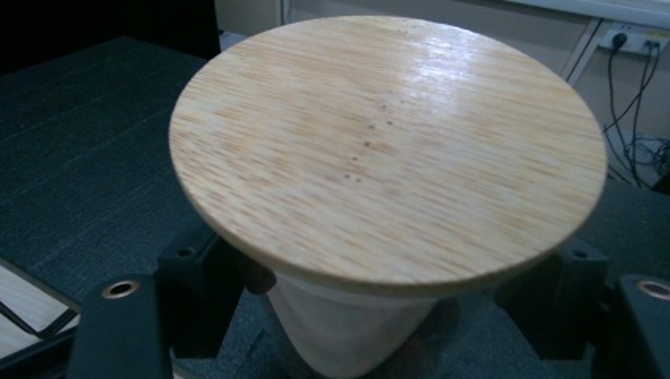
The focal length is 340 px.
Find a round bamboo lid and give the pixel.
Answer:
(387,142)

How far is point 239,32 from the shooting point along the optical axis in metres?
1.942

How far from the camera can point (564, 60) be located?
1.384 metres

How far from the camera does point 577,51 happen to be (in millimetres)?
1348

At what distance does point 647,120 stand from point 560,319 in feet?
6.047

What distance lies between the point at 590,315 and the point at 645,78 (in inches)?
68.84

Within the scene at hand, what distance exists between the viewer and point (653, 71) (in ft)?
4.240

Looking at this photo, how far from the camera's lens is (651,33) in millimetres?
1223

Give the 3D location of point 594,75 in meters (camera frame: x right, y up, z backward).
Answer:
(1.054, 0.463, -1.379)

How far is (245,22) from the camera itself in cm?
188.6

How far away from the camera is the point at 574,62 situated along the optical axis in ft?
4.505

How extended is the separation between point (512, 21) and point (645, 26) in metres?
0.427

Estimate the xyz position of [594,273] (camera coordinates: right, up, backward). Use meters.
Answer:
(0.051, -0.017, -0.067)

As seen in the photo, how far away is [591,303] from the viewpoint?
6.9 cm

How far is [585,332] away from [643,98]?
1789 millimetres
